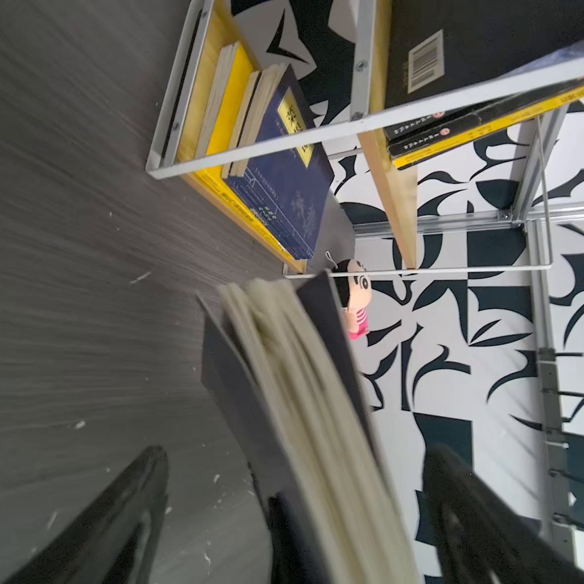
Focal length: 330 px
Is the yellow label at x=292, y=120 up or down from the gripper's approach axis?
The gripper should go up.
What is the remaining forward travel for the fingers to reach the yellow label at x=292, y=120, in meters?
I'd say 0.347 meters.
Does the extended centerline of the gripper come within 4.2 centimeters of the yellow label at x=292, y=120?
no
